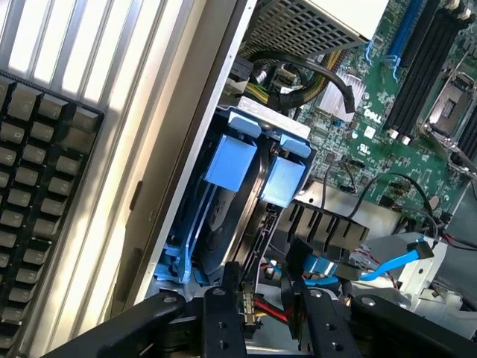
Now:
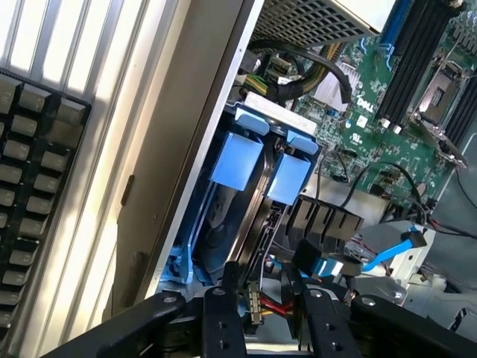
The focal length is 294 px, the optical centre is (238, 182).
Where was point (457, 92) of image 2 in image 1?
[469, 103]
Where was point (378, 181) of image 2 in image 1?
[388, 193]
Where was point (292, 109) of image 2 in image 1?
[294, 117]
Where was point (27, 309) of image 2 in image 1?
[38, 307]
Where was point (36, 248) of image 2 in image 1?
[49, 248]
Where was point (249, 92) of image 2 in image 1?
[243, 97]
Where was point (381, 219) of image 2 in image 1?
[393, 232]
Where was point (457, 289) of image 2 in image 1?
[474, 307]
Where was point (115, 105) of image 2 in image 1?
[127, 115]
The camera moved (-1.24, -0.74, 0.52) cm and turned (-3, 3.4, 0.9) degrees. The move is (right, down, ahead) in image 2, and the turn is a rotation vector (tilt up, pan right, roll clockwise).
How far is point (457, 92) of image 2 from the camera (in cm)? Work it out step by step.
Match in image 1: (469, 103)
Lens distortion: small
Corrected for the turn = (469, 103) rotated by (3, -3.4, -0.9) degrees = (444, 87)
Parallax in x = 444 − 457 = -13 px
Pixels from centre = 444 − 238 = 206 px
Depth = (focal length × move right − pixels from centre × move ahead) / parallax = (294 × (-1.24) − 206 × 0.52) / (-13) = (-364.56 − 107.12) / (-13) = -471.68 / (-13) = 36.3 cm
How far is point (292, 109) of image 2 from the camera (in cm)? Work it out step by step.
Match in image 1: (294, 117)
Lens distortion: small
Corrected for the turn = (294, 117) rotated by (3, -3.4, -0.9) degrees = (276, 101)
Parallax in x = 276 − 292 = -16 px
Pixels from centre = 276 − 238 = 38 px
Depth = (focal length × move right − pixels from centre × move ahead) / parallax = (294 × (-1.24) − 38 × 0.52) / (-16) = (-364.56 − 19.76) / (-16) = -384.32 / (-16) = 24.0 cm
